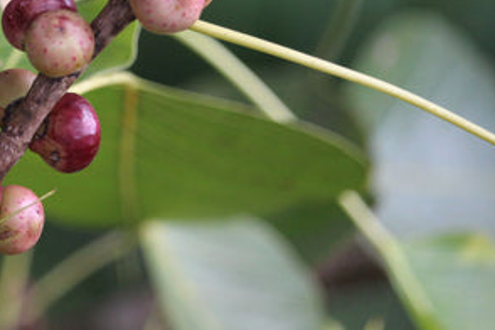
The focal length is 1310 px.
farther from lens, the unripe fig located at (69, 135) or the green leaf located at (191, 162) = The green leaf
